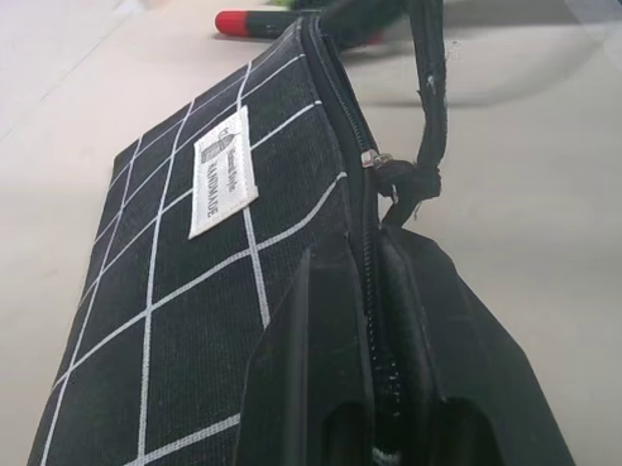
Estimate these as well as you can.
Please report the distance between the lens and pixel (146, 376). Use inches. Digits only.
5.5

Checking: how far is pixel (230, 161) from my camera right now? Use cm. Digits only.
16.9

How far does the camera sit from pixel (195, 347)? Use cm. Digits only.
13.0

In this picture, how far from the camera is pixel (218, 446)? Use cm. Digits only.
10.7

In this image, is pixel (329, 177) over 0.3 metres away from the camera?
nope

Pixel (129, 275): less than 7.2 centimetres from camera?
nope

